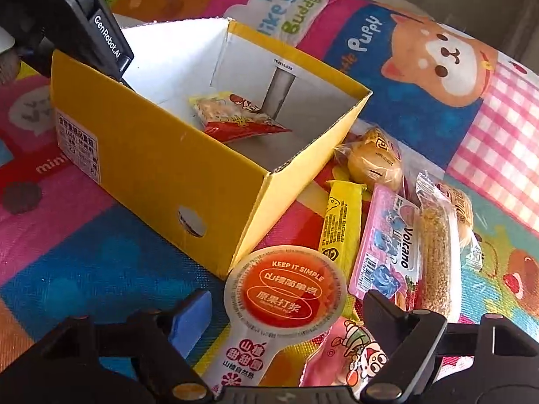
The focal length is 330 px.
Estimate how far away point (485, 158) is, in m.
0.35
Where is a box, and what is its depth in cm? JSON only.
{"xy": [209, 196], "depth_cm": 14.7}
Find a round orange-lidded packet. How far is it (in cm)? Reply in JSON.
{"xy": [266, 312], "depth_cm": 13.7}
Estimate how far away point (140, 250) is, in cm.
17.0
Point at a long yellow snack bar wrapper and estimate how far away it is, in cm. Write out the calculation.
Location: (340, 240)
Edges: (322, 228), (360, 234)
Size in the image = √((360 - 322)² + (234 - 228)²) = 38 px
True size ≈ 2.6 cm
Depth = focal length × true size / size in the image = 330 × 2.6 / 38 = 22.6 cm
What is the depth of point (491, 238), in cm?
31.9
